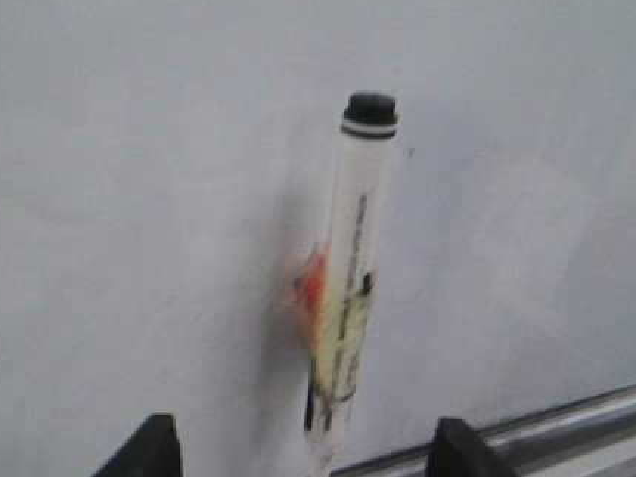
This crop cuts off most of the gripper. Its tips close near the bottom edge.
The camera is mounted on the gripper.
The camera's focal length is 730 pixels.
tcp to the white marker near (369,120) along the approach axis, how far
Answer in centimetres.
9 centimeters
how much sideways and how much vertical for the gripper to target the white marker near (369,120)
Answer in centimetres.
2 centimeters to the right, 4 centimeters up
